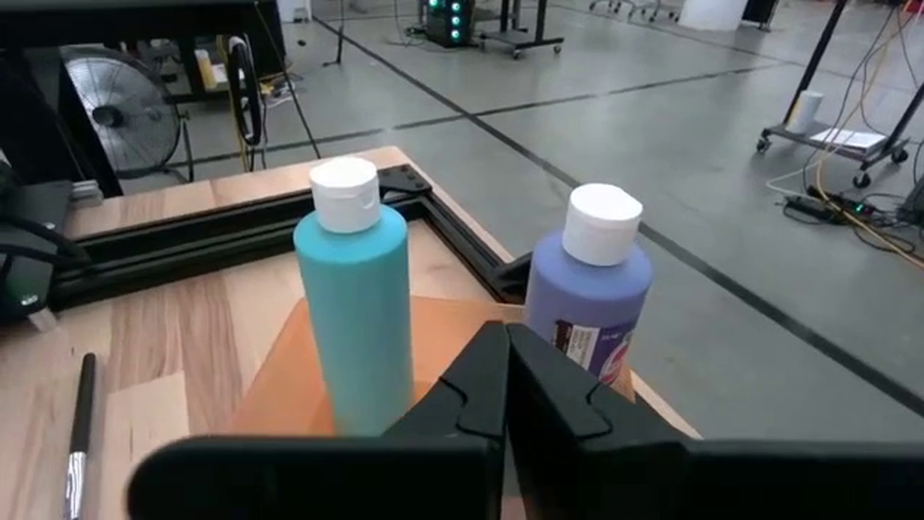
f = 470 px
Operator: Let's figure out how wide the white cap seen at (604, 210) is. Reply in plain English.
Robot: The white cap seen at (604, 210): about 2.7 cm.
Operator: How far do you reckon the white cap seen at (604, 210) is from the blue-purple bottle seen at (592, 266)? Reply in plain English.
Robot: Somewhere around 2.3 cm.
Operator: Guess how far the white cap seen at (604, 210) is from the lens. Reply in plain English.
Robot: Approximately 17.7 cm.
